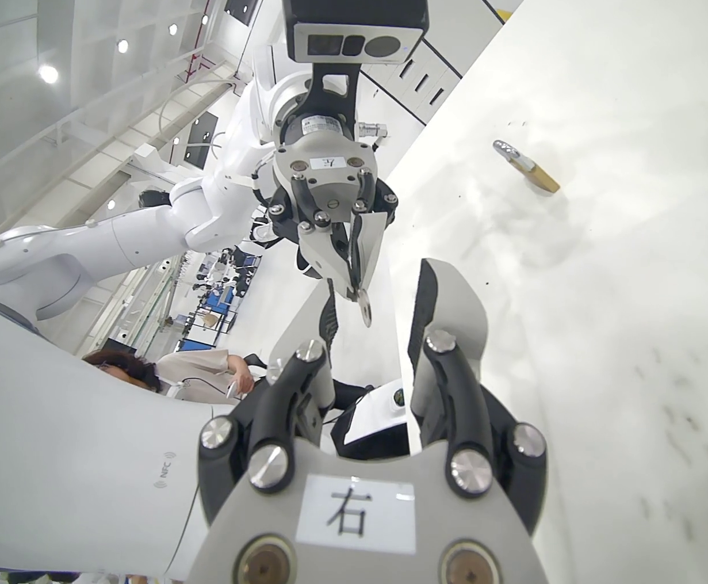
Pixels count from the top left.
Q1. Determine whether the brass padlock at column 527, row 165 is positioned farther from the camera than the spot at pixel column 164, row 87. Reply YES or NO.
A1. NO

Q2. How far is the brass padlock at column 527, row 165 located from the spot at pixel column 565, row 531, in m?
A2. Approximately 0.260 meters.

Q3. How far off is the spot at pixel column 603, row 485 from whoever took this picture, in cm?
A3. Estimated at 14.1 centimeters.

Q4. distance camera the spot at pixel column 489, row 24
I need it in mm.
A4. That's 1568 millimeters.

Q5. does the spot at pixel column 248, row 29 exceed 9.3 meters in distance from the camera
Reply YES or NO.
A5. NO

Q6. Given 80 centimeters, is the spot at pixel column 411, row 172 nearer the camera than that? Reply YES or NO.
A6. YES

